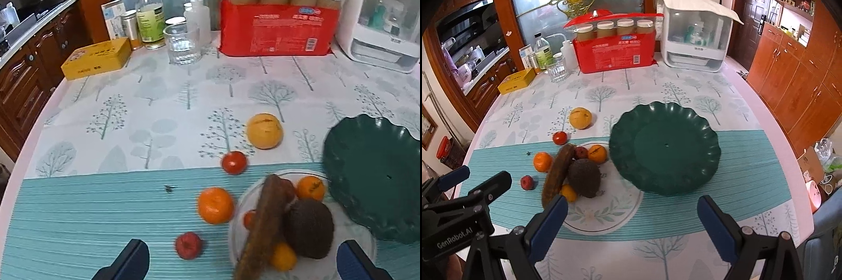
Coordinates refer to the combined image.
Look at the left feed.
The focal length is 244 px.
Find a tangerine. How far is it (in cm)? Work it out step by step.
Position in the image: (215, 205)
Edges: (215, 186), (215, 224)
Span in the image = 224 − 186 = 38 px
Physical span ≈ 4.6 cm
Distance from the camera = focal length × physical span / span in the image = 244 × 4.6 / 38 = 29.5 cm
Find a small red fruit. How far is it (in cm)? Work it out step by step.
Position in the image: (189, 245)
Edges: (183, 233), (195, 258)
Span in the image = √((195 − 183)² + (258 − 233)²) = 28 px
Physical span ≈ 3.1 cm
Distance from the camera = focal length × physical span / span in the image = 244 × 3.1 / 28 = 27.0 cm
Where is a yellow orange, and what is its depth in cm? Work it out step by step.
Position in the image: (264, 130)
Edges: (245, 131), (283, 131)
Span in the image = 283 − 245 = 38 px
Physical span ≈ 5.6 cm
Distance from the camera = focal length × physical span / span in the image = 244 × 5.6 / 38 = 36.0 cm
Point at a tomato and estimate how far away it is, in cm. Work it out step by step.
Position in the image: (234, 162)
Edges: (220, 162), (248, 162)
Span in the image = 248 − 220 = 28 px
Physical span ≈ 3.8 cm
Distance from the camera = focal length × physical span / span in the image = 244 × 3.8 / 28 = 33.1 cm
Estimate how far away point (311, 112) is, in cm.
43.0
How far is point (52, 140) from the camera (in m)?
0.38
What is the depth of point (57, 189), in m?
0.33
